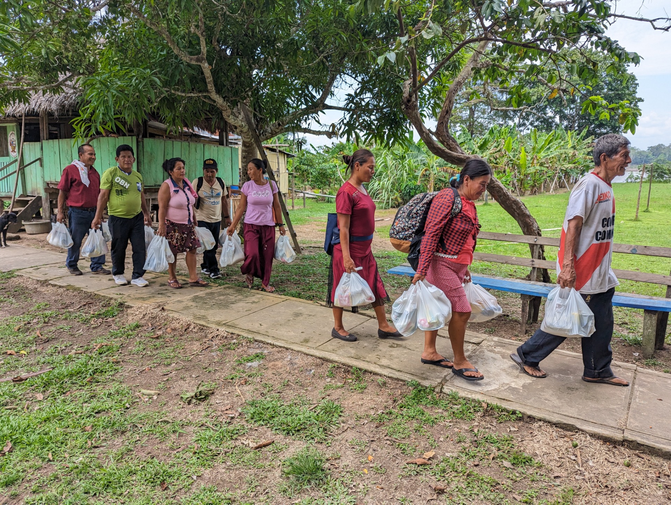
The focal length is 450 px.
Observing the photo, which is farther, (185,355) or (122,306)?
(122,306)

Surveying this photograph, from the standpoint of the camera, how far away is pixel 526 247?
35.1 feet

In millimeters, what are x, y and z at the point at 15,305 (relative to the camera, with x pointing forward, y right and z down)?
(5426, -3840, 633)

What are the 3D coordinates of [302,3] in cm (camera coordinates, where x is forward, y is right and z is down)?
(576, -42, -317)

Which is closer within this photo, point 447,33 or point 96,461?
point 96,461

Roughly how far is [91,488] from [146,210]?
15.5ft

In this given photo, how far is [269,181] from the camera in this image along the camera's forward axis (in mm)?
6145

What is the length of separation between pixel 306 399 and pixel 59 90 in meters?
7.60

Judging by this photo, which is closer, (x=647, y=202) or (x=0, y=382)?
(x=0, y=382)

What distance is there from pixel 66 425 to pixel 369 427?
1.95 meters

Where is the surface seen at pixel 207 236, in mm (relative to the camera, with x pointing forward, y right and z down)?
(6375, -1799, -226)

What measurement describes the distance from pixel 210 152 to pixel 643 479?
409 inches

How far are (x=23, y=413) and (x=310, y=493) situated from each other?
210 centimetres

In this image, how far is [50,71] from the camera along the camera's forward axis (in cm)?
730

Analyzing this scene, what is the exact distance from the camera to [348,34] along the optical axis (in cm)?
591

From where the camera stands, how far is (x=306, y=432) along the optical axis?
9.41ft

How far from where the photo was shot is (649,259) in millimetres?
9445

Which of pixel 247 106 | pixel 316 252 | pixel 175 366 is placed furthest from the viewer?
pixel 316 252

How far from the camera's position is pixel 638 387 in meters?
3.35

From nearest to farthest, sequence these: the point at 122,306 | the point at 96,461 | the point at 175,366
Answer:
1. the point at 96,461
2. the point at 175,366
3. the point at 122,306

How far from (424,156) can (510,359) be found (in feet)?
57.2

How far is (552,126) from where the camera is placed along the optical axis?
35.0 m

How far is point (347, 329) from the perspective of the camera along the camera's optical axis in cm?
458
